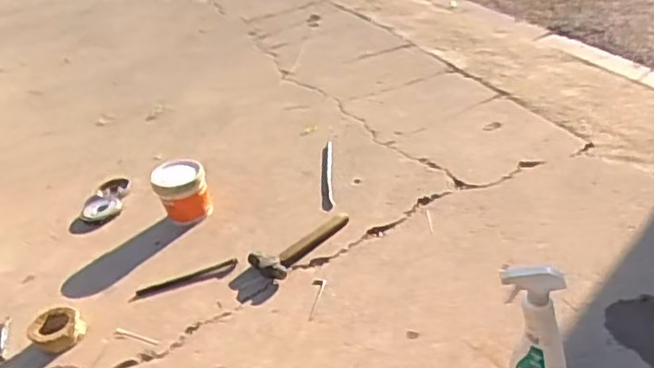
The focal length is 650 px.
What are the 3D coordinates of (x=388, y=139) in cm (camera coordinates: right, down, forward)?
(16.8, -12.0, 176.5)

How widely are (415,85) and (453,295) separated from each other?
971mm

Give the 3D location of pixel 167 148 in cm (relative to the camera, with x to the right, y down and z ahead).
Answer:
(-45.3, -9.9, 191.1)

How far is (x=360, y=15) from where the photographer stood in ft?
8.169

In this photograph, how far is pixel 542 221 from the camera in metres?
1.384

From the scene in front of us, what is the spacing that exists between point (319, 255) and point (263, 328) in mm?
235

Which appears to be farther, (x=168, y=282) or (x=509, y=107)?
(x=509, y=107)

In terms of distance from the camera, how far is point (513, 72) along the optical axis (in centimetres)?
207.4

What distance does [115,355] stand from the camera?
4.163 feet

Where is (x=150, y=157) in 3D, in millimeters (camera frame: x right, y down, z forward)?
(-492, -71, 1883)

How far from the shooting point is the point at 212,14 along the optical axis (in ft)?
8.386

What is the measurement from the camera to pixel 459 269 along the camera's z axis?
1.305 metres

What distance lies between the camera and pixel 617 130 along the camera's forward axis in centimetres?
167.1

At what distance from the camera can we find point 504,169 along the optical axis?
1574 mm

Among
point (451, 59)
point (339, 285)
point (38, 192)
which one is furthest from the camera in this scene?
point (451, 59)

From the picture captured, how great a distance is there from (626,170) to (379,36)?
3.667 feet

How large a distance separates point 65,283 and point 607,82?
1.638m

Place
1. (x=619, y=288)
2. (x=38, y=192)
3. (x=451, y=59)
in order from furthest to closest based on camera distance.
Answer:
1. (x=451, y=59)
2. (x=38, y=192)
3. (x=619, y=288)

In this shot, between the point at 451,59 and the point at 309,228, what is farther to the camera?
the point at 451,59

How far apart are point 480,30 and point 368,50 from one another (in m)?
0.519

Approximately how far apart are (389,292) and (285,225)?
0.331 metres

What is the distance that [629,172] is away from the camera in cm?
150.5
